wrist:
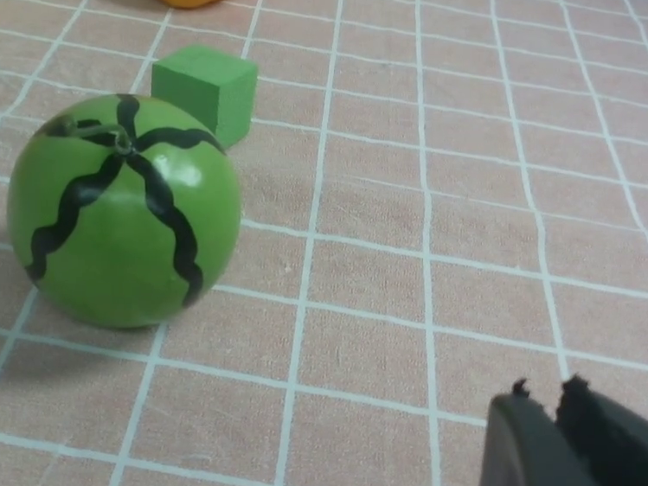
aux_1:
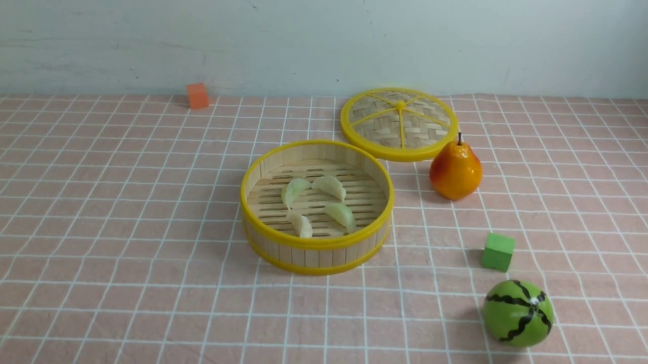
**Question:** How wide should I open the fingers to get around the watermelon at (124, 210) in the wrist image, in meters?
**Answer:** My estimate is 0.072 metres.

